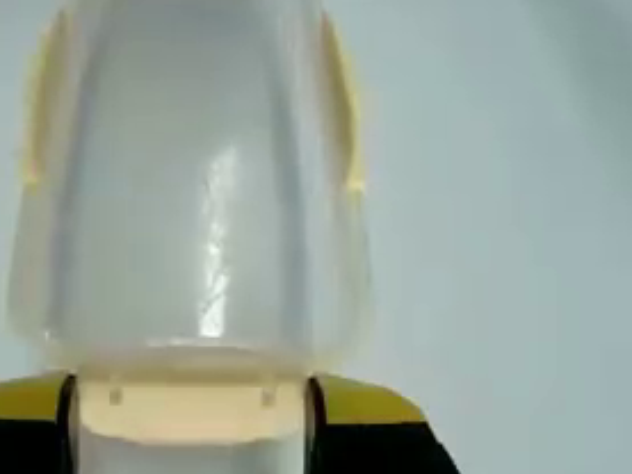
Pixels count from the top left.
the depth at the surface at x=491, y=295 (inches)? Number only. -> 9.6
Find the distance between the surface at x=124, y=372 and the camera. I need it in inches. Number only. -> 4.7
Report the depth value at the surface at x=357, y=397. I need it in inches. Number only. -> 4.1
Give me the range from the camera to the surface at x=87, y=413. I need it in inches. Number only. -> 4.4
